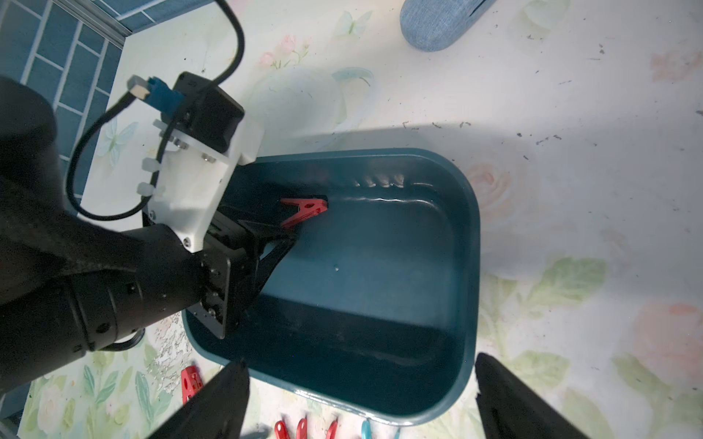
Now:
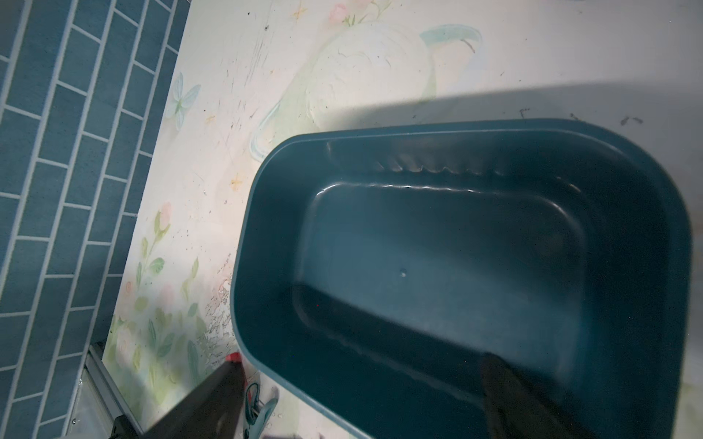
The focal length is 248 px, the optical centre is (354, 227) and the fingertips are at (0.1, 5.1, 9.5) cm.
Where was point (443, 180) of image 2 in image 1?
[359, 192]
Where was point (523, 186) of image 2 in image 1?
[412, 193]
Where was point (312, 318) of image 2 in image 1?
[266, 318]
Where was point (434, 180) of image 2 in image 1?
[353, 193]
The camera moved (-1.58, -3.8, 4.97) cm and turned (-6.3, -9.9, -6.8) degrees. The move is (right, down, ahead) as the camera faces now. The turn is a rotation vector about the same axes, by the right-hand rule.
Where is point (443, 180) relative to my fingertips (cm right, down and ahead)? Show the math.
In image 1: (359, 192)
Lens distortion: small
Corrected for the turn = (359, 192) rotated by (6.3, 9.9, 6.8) degrees = (409, 166)
Disparity in x = 409 - 443 = -34 px
Pixels from centre = 409 - 354 = 55 px
Depth = (focal length * move right - pixels from centre * move ahead) / disparity = (248 * (-1.58) - 55 * 4.97) / (-34) = (-391.84 - 273.35) / (-34) = -665.19 / (-34) = 19.6 cm
Right of the camera: about 7.1 cm
Down from the camera: about -3.5 cm
Offset = (right, down, depth) - fingertips = (7.1, -3.5, 19.6) - (0.1, 5.1, 9.5) = (7.0, -8.6, 10.1) cm
Would the fingertips close on that exact spot? no
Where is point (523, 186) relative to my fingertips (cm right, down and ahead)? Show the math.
In image 1: (412, 193)
Lens distortion: small
Corrected for the turn = (412, 193) rotated by (6.3, 9.9, 6.8) degrees = (467, 172)
Disparity in x = 467 - 523 = -56 px
Pixels from centre = 467 - 354 = 113 px
Depth = (focal length * move right - pixels from centre * move ahead) / disparity = (248 * (-1.58) - 113 * 4.97) / (-56) = (-391.84 - 561.61) / (-56) = -953.45 / (-56) = 17.0 cm
Right of the camera = (x - centre x) * depth / focal length = (523 - 354) * 17.0 / 248 = 11.6 cm
Down from the camera = (y - centre y) * depth / focal length = (186 - 227) * 17.0 / 248 = -2.8 cm
Offset = (right, down, depth) - fingertips = (11.6, -2.8, 17.0) - (0.1, 5.1, 9.5) = (11.5, -7.9, 7.5) cm
Would the fingertips close on that exact spot? no
